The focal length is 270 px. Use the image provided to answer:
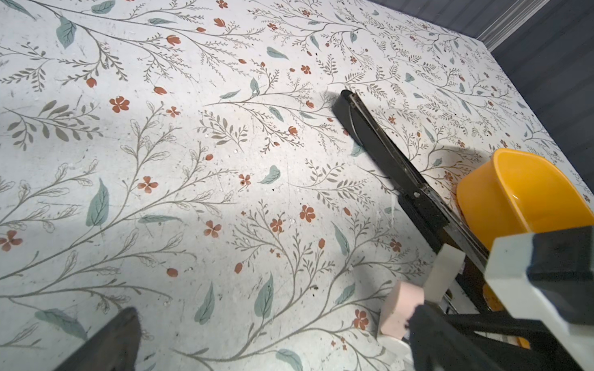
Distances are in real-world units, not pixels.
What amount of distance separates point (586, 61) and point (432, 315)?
0.85m

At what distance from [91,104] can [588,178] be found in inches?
35.47

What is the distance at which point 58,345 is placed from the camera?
15.5 centimetres

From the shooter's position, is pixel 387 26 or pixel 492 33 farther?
pixel 492 33

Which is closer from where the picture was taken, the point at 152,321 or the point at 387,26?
the point at 152,321

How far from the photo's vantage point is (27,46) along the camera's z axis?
21.2cm

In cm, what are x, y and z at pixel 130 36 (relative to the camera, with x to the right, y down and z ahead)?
(-17.6, -14.7, 26.4)

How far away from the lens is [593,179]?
633mm

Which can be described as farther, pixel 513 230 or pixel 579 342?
pixel 513 230

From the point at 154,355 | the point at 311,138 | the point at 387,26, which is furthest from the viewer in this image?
the point at 387,26

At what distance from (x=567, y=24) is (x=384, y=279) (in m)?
0.78

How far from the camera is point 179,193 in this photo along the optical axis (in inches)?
8.76

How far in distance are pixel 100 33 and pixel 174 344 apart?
0.904ft

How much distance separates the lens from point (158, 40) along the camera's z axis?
0.28 metres

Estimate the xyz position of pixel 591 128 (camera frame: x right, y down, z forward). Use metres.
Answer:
(0.624, -0.118, 0.631)

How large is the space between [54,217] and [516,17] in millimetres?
1008

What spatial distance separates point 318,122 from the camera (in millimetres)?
335

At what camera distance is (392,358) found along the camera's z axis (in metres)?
0.25

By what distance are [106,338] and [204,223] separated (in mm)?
149

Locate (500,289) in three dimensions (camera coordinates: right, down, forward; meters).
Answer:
(0.102, 0.049, 0.153)

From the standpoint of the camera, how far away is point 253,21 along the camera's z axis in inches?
14.38

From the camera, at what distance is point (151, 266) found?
19.2 cm

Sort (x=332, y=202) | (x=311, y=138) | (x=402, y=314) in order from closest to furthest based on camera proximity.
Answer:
(x=402, y=314) → (x=332, y=202) → (x=311, y=138)
